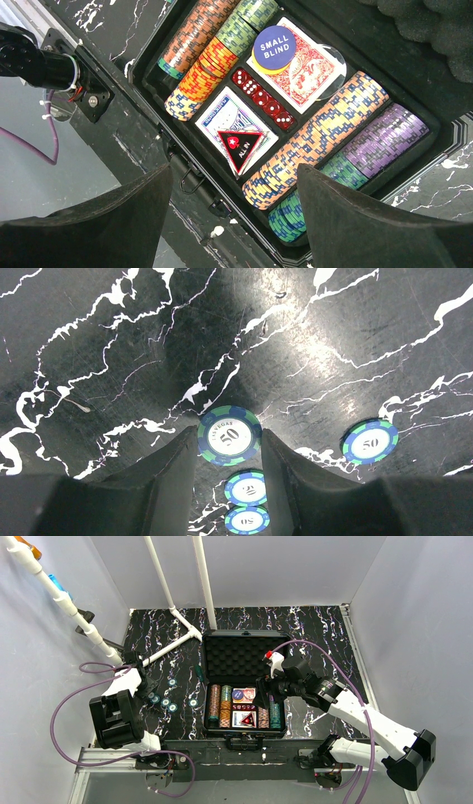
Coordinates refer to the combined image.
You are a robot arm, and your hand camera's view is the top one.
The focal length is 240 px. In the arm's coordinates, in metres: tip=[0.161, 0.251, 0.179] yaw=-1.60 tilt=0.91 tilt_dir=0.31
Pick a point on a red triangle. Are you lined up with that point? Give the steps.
Red triangle: at (240, 147)
Where the gripper would land if lowered vertically: (279, 149)
Offset right in the picture ≈ -0.048 m
Offset up in the picture ≈ 0.002 m
Picture right, in the arm's axes = (cos(yaw), sin(yaw)) = (cos(-1.60), sin(-1.60)) = (-0.029, -1.000)
Picture up, in the arm's axes = (-sin(yaw), cos(yaw)) = (1.000, -0.029)
Move = offset right × picture right + offset up × picture up = -0.048 × (-0.029, -1.000) + 0.002 × (1.000, -0.029) = (0.003, 0.048) m
Goal = tip + move = (0.161, 0.251) + (0.003, 0.048) = (0.164, 0.299) m
Length of the move = √(0.003² + 0.048²) = 0.048 m
Lined up (within 0.02 m)? 0.048 ≥ 0.02, so no
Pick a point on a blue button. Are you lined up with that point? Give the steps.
Blue button: at (275, 46)
Where the gripper would land if lowered vertically: (279, 149)
Offset right in the picture ≈ -0.003 m
Offset up in the picture ≈ 0.113 m
Picture right, in the arm's axes = (cos(yaw), sin(yaw)) = (cos(-1.60), sin(-1.60)) = (-0.029, -1.000)
Picture up, in the arm's axes = (-sin(yaw), cos(yaw)) = (1.000, -0.029)
Move = offset right × picture right + offset up × picture up = -0.003 × (-0.029, -1.000) + 0.113 × (1.000, -0.029) = (0.113, 0.000) m
Goal = tip + move = (0.161, 0.251) + (0.113, 0.000) = (0.274, 0.251) m
Length of the move = √(0.113² + 0.000²) = 0.113 m
Lined up (within 0.02 m)? 0.113 ≥ 0.02, so no
